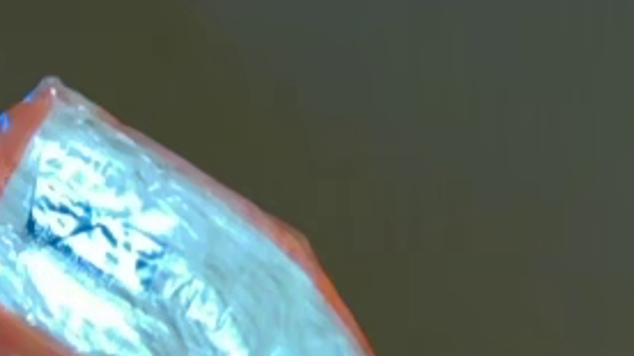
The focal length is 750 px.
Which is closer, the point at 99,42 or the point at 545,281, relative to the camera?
the point at 99,42

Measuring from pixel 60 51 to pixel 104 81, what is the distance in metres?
0.016

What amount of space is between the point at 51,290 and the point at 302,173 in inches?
6.46

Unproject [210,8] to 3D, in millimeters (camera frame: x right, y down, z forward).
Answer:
(-29, -46, 202)

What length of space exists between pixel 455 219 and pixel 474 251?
1.4 centimetres

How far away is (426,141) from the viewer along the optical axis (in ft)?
0.707

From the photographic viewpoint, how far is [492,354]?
266mm

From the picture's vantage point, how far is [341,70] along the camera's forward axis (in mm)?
206

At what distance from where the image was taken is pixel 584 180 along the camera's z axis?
21.3cm

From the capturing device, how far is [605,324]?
0.246 m

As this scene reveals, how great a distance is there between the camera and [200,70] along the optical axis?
217 mm

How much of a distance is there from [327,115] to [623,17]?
0.253ft

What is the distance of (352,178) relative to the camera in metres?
0.229

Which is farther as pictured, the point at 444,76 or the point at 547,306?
the point at 547,306

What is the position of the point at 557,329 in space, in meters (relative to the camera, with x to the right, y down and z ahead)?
(0.077, 0.050, 0.252)

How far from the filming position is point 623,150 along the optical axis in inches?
8.07

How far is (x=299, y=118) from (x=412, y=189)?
0.131 ft

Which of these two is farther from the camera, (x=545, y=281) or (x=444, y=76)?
(x=545, y=281)

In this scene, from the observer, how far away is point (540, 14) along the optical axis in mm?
186

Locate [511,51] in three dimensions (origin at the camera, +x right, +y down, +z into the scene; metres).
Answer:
(0.047, -0.031, 0.194)

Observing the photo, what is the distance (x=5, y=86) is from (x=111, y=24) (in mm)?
49
